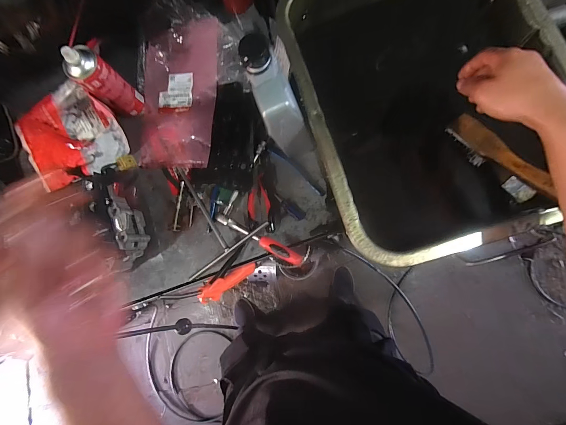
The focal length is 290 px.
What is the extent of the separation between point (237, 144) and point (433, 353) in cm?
119.5

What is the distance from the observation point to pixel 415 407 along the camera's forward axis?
290 millimetres

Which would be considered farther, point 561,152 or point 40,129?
point 40,129

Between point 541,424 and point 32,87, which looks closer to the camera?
point 32,87

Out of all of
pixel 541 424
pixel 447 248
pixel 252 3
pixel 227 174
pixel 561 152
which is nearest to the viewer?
pixel 561 152

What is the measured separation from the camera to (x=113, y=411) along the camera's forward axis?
0.256 m

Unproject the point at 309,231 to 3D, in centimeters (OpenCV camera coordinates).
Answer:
(5.1, 3.7, 56.4)

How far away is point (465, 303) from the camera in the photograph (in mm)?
1241

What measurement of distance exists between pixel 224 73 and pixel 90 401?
1.986 feet

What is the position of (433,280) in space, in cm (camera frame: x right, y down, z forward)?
(65.2, 29.2, 126.3)

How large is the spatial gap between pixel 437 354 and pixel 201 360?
1.053 metres

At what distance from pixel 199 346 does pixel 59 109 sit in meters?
1.136

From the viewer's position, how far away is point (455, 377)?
117.6cm

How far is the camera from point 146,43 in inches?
25.87

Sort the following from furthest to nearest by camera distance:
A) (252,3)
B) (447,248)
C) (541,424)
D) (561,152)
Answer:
1. (541,424)
2. (252,3)
3. (447,248)
4. (561,152)

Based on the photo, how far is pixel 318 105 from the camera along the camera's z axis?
0.448m

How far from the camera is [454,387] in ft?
3.816

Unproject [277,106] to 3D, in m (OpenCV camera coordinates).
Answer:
(-0.008, -0.143, 0.394)

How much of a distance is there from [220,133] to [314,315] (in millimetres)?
990

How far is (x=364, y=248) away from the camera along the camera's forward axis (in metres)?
0.402

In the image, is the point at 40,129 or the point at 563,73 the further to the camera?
the point at 40,129

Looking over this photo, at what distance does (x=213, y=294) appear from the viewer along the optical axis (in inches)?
21.04

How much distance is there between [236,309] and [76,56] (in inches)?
44.73
